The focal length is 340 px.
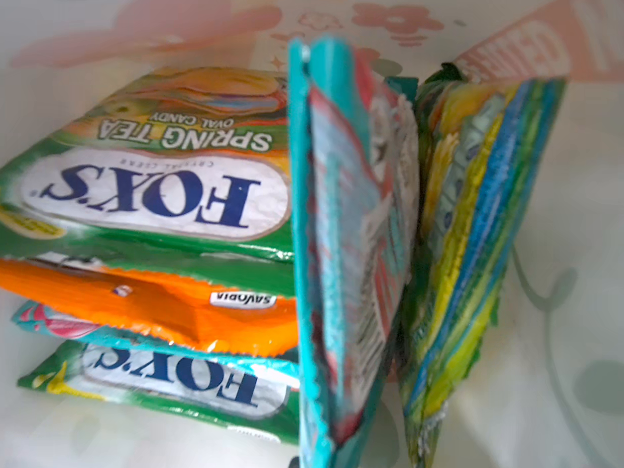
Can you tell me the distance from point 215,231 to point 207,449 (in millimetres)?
99

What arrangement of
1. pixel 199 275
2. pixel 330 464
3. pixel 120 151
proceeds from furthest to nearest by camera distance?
pixel 120 151
pixel 199 275
pixel 330 464

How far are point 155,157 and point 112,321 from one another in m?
0.059

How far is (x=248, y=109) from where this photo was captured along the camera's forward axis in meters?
0.153

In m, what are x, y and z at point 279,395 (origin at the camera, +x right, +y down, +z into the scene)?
(-0.016, 0.071, 0.151)

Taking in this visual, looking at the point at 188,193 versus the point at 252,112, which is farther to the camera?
the point at 252,112

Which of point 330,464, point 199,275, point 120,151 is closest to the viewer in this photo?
point 330,464

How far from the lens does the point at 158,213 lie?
120 mm

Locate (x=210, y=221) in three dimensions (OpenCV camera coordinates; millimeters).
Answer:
(-35, -3, 119)

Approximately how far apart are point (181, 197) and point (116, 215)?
23mm

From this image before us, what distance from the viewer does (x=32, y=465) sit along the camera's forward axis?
0.127 meters

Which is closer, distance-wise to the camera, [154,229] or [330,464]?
[330,464]

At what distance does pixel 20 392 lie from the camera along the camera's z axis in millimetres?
145

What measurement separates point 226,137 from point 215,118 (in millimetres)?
15

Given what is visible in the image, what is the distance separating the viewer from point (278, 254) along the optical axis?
0.115 m

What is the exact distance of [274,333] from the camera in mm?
113

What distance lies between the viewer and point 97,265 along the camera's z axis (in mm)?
114

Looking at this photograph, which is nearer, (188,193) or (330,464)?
(330,464)

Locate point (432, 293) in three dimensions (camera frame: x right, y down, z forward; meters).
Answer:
(0.034, 0.016, 0.095)

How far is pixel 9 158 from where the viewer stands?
13.8 centimetres

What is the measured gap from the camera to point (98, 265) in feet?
0.375

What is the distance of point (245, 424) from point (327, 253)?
117 millimetres

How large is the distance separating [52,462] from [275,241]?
0.129 m
